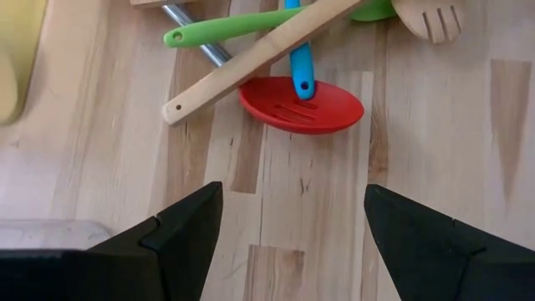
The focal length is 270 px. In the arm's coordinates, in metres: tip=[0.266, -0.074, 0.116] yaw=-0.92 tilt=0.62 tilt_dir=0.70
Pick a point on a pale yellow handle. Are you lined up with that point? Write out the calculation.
Pale yellow handle: pixel (292, 33)
Where the gripper would land, going straight down: (287, 214)
Error right in the picture ≈ 0.005 m
Error up in the picture ≈ 0.134 m
Picture right, in the arm's axes = (cos(yaw), sin(yaw)) = (cos(-0.92), sin(-0.92)) = (0.606, -0.796)
Picture up, in the arm's axes = (-sin(yaw), cos(yaw)) = (0.796, 0.606)
Move = error right × picture right + error up × picture up = 0.005 × (0.606, -0.796) + 0.134 × (0.796, 0.606) = (0.110, 0.077) m
Goal = tip + move = (0.266, -0.074) + (0.110, 0.077) = (0.376, 0.003) m
Length of the move = √(0.110² + 0.077²) = 0.134 m
Lined up (within 0.02 m)? 0.134 ≥ 0.02, so no
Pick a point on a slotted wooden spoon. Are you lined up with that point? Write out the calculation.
Slotted wooden spoon: pixel (431, 17)
Where the gripper would land, going straight down: (287, 214)
Error right in the picture ≈ 0.110 m
Error up in the picture ≈ 0.143 m
Picture right, in the arm's axes = (cos(yaw), sin(yaw)) = (cos(-0.92), sin(-0.92)) = (0.606, -0.796)
Picture up, in the arm's axes = (-sin(yaw), cos(yaw)) = (0.796, 0.606)
Move = error right × picture right + error up × picture up = 0.110 × (0.606, -0.796) + 0.143 × (0.796, 0.606) = (0.180, -0.001) m
Goal = tip + move = (0.266, -0.074) + (0.180, -0.001) = (0.446, -0.075) m
Length of the move = √(0.180² + (-0.001)²) = 0.180 m
Lined up (within 0.02 m)? 0.180 ≥ 0.02, so no
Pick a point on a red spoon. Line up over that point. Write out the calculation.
Red spoon: pixel (320, 115)
Where the gripper would land, going straight down: (287, 214)
Error right in the picture ≈ 0.024 m
Error up in the picture ≈ 0.066 m
Picture right, in the arm's axes = (cos(yaw), sin(yaw)) = (cos(-0.92), sin(-0.92)) = (0.606, -0.796)
Picture up, in the arm's axes = (-sin(yaw), cos(yaw)) = (0.796, 0.606)
Move = error right × picture right + error up × picture up = 0.024 × (0.606, -0.796) + 0.066 × (0.796, 0.606) = (0.067, 0.021) m
Goal = tip + move = (0.266, -0.074) + (0.067, 0.021) = (0.333, -0.053) m
Length of the move = √(0.067² + 0.021²) = 0.070 m
Lined up to begin with (within 0.02 m)? 0.070 ≥ 0.02, so no
